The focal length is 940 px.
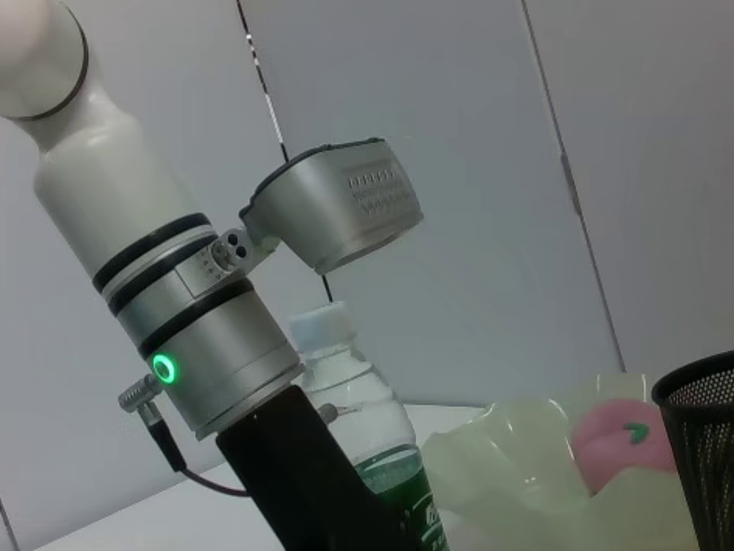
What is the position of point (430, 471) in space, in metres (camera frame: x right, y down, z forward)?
(0.040, 0.123, 0.586)

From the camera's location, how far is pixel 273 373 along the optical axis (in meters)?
0.396

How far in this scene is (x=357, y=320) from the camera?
40.80 inches

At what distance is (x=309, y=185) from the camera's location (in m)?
0.389

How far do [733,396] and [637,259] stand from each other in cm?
24.6

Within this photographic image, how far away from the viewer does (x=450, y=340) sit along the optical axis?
911 mm

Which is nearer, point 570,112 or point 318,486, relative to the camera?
point 318,486

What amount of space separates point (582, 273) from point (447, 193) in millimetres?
159

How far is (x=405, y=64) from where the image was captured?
0.838 m

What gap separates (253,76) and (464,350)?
1.260 ft

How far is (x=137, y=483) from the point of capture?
3.064 ft

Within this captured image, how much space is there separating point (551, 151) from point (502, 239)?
0.104 m

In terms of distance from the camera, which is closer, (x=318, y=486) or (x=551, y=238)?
(x=318, y=486)

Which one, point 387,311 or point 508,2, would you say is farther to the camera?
point 387,311

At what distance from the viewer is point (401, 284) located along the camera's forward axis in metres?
0.950

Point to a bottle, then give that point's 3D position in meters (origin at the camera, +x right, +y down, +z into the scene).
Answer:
(356, 407), at (-0.006, 0.068, 0.483)

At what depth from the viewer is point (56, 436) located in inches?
35.27

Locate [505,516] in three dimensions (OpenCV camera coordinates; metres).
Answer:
(0.073, 0.128, 0.499)
